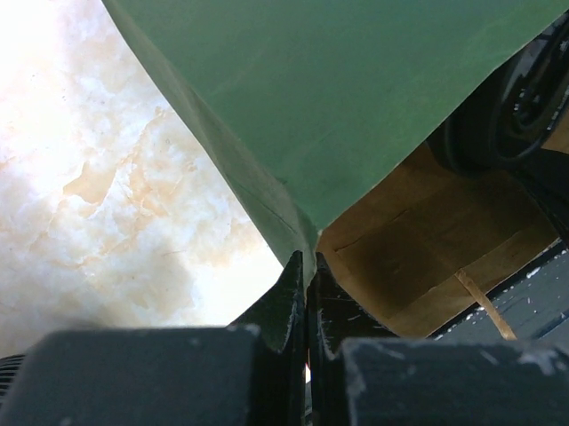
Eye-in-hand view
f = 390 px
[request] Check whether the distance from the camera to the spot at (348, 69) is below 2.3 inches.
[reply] No.
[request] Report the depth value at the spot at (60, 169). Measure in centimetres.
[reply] 31.2 centimetres.
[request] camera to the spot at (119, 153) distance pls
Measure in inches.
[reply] 12.5 inches.
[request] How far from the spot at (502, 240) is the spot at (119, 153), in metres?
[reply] 0.282 metres.
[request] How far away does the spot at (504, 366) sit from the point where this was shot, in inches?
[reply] 1.2 inches.
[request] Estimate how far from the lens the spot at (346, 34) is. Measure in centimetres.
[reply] 11.7 centimetres.
